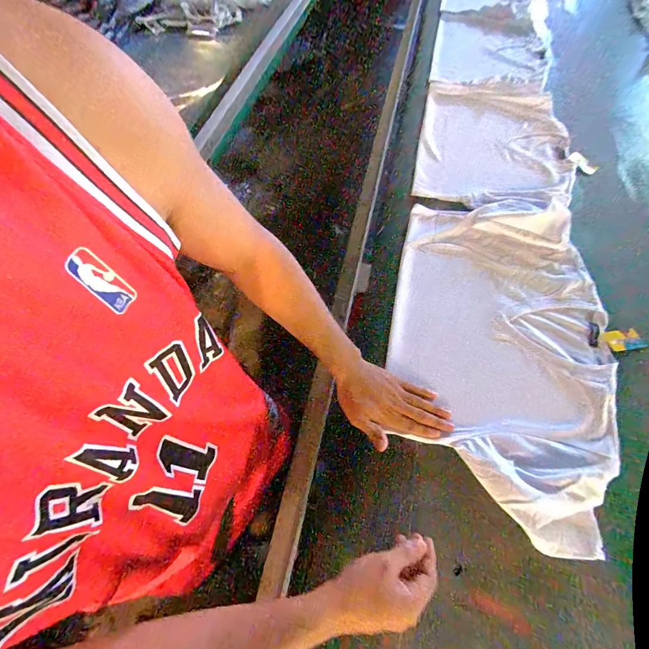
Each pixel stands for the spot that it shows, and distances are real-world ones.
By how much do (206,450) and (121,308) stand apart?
0.226 meters

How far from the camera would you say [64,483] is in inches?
8.71

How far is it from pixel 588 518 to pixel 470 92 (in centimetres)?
113.5

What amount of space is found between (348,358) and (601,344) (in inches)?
17.67

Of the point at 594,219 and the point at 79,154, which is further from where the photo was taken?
the point at 594,219

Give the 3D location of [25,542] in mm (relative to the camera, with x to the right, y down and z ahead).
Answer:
(-177, 129, 202)

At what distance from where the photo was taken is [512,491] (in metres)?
0.470

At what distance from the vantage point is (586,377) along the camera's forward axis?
0.568 m

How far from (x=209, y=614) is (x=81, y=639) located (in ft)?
0.374

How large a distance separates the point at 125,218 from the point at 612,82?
65.22 inches

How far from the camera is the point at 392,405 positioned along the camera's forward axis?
539 millimetres

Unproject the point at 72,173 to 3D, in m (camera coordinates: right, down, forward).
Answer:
(-0.135, -0.081, 0.183)

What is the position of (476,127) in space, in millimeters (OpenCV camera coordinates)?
(427, -552, 956)

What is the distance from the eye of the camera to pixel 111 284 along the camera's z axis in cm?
20.6

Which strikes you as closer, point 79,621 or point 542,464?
point 79,621

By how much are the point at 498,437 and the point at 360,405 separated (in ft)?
0.718

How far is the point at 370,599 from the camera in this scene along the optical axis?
376 mm

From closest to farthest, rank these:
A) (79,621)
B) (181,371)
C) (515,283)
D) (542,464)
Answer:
1. (181,371)
2. (79,621)
3. (542,464)
4. (515,283)

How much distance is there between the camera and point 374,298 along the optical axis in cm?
71.2

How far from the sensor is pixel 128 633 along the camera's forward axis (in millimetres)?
333

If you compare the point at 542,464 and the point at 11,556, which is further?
the point at 542,464

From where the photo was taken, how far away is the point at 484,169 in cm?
84.7

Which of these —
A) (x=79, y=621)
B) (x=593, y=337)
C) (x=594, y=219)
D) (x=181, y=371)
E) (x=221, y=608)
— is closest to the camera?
(x=181, y=371)
